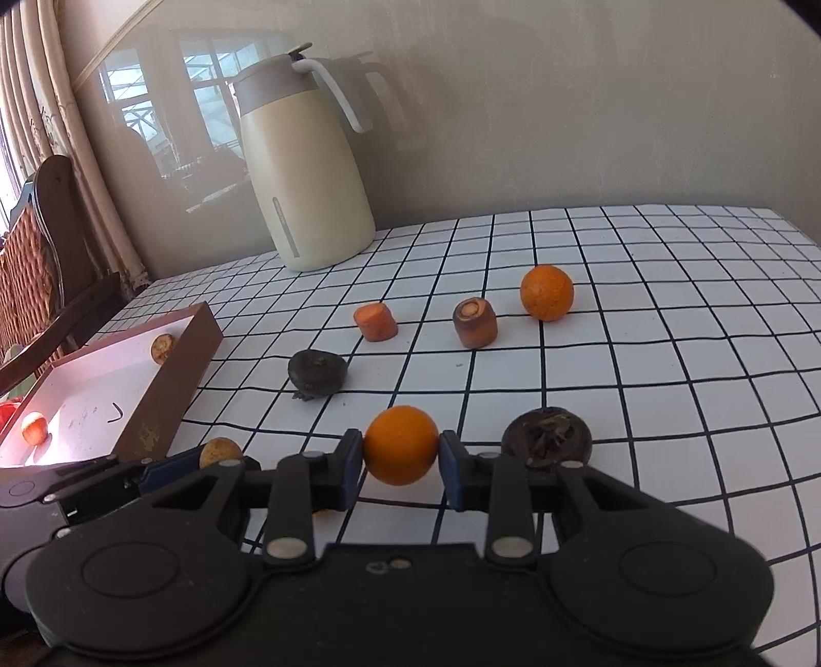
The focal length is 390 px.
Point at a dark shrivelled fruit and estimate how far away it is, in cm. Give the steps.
Pixel: (317, 371)
Edge pixels: (288, 374), (347, 374)
Apparent size = 347 - 288 = 59 px
Actual size ≈ 4.1 cm
Distance from the camera = focal length · actual size / apparent size = 390 · 4.1 / 59 = 27.1 cm
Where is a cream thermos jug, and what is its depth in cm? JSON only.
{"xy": [308, 170], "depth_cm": 39.0}
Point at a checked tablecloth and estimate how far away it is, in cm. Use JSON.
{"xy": [667, 359], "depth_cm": 20.1}
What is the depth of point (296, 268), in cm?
46.4
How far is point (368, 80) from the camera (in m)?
0.42
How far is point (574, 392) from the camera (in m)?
0.21
